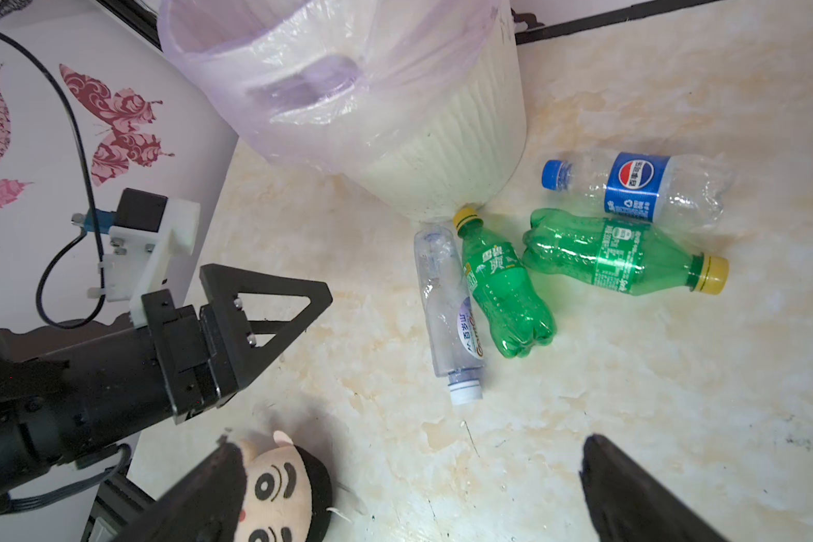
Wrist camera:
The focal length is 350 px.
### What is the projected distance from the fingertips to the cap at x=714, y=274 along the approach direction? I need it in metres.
0.180

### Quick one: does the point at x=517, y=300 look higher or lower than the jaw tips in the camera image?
Higher.

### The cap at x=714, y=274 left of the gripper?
No.

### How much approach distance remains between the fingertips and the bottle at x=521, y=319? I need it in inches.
8.0

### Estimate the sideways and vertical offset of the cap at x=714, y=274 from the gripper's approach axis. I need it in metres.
0.246 right, 0.049 down

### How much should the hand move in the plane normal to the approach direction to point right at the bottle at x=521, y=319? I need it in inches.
4.2 right, 4.2 down

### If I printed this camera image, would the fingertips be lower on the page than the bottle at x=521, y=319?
Yes.

